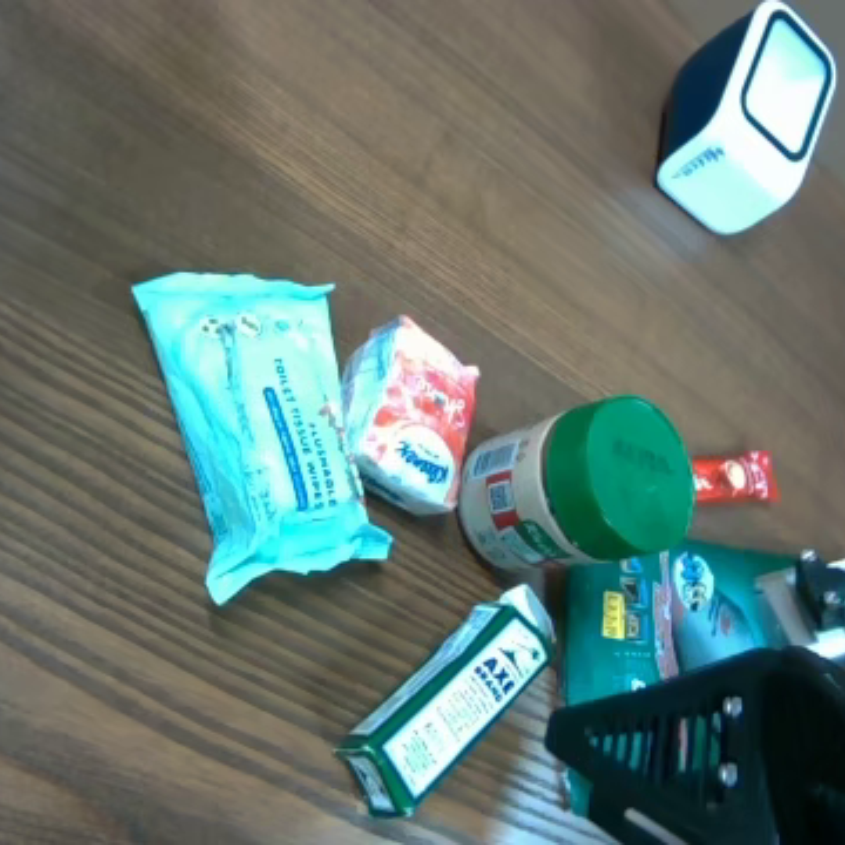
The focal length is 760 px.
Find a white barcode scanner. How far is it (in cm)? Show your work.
Pixel: (752, 92)
Edge pixels: (671, 89), (815, 141)
Span in the image = sqrt((815 - 671)**2 + (141 - 89)**2) = 153 px
Real span ~ 10.2 cm
Depth = focal length * real span / span in the image = 760 * 10.2 / 153 = 50.7 cm
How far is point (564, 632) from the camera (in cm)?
37.6
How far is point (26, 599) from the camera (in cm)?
25.6
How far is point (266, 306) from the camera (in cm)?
30.4
